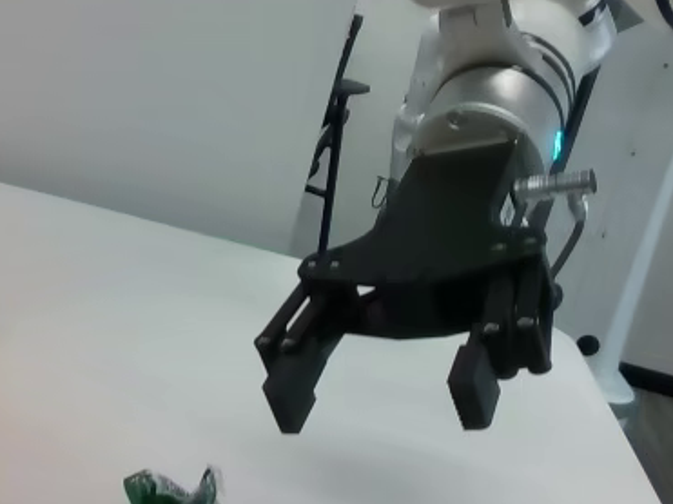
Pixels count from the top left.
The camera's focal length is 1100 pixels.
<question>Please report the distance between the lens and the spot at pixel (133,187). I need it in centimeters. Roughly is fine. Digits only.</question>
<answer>85</answer>
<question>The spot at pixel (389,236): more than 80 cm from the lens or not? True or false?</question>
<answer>False</answer>
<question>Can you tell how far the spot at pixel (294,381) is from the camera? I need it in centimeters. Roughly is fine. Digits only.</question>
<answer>38</answer>
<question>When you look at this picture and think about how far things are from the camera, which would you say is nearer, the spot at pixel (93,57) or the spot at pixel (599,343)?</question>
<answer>spot at pixel (93,57)</answer>
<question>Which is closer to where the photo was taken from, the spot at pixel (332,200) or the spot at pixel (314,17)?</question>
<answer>spot at pixel (314,17)</answer>
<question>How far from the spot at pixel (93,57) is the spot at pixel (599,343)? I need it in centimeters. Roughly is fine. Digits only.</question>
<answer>142</answer>
